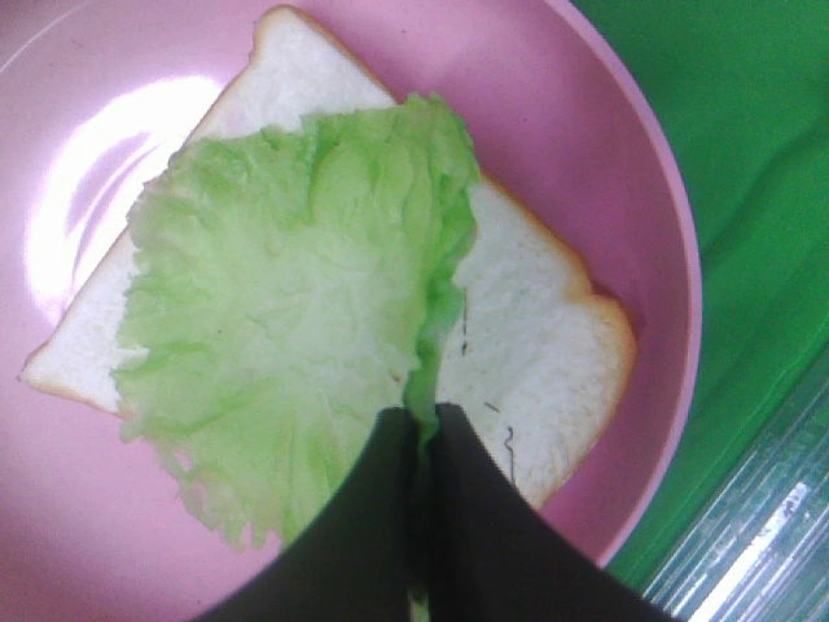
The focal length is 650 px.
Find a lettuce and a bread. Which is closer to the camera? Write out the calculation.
Lettuce: pixel (294, 303), depth ≈ 13.9 cm
Bread: pixel (539, 350), depth ≈ 16.4 cm
Compare the depths: 13.9 < 16.4
Closer to the camera: lettuce
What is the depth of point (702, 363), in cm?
20.1
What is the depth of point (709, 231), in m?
0.192
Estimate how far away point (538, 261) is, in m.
0.158
